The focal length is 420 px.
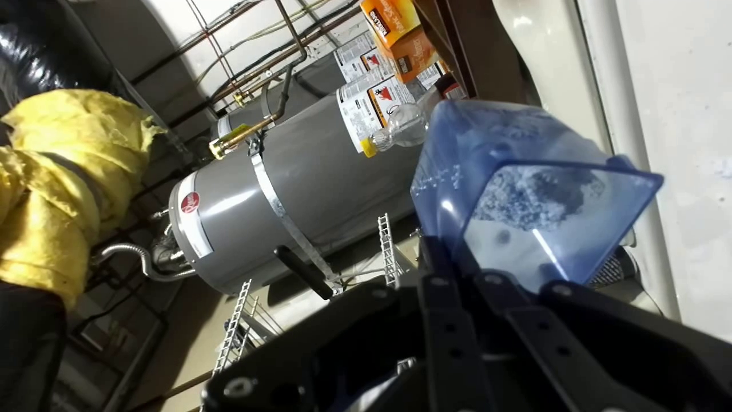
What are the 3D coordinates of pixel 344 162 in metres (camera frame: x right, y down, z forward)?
(-0.074, -0.138, 1.231)

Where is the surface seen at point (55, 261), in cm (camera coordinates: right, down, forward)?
(-94.4, 15.6, 126.2)

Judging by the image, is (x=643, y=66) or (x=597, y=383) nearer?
(x=597, y=383)

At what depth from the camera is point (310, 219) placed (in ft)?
4.225

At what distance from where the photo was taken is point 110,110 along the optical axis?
1553 millimetres

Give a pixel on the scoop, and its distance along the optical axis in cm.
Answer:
(457, 154), 15.0 cm

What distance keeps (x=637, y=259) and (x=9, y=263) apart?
1.500 meters

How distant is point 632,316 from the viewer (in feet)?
0.354

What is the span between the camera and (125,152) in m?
1.575

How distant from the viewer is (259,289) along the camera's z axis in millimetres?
1562

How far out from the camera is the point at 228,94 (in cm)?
219.8

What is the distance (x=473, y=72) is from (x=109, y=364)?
1.838 meters

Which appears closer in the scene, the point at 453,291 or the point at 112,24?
the point at 453,291

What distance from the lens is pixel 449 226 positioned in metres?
0.152

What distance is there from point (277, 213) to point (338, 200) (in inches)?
7.60

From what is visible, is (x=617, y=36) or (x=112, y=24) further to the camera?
(x=112, y=24)

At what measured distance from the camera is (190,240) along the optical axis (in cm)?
134.1

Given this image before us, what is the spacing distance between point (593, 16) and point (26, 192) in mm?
1530
